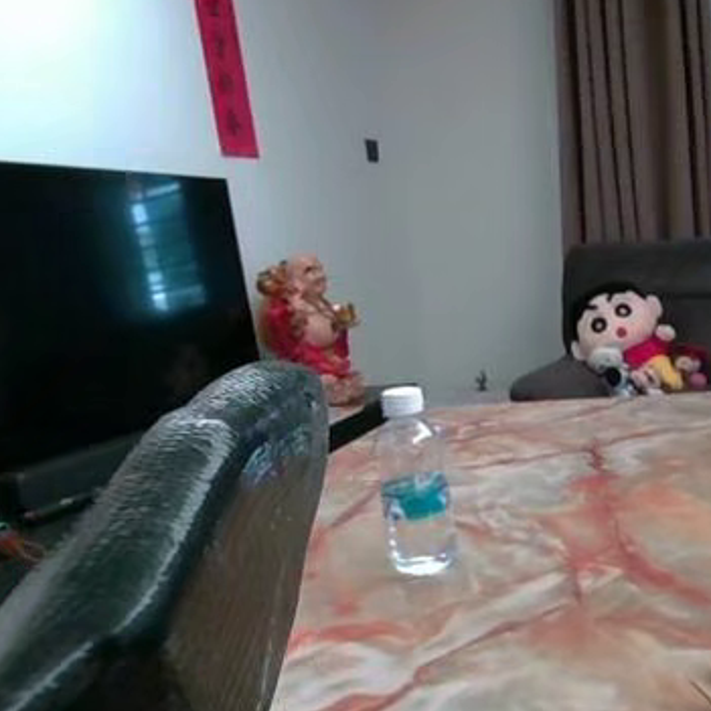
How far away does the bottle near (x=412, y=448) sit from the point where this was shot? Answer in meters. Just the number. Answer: 0.600
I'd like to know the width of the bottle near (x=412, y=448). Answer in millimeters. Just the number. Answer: 46
